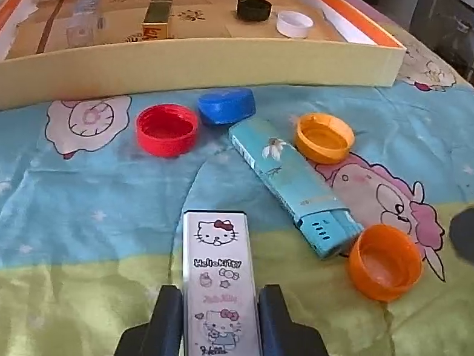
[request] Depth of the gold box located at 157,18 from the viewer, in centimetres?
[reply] approx. 24.7 centimetres
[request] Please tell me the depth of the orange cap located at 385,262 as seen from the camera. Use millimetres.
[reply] approx. 143 millimetres
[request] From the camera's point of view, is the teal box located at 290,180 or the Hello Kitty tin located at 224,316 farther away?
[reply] the teal box
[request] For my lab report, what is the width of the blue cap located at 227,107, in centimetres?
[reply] approx. 2.0 centimetres
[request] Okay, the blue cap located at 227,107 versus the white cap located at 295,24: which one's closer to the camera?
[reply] the blue cap
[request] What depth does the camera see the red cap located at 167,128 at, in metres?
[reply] approx. 0.189 metres
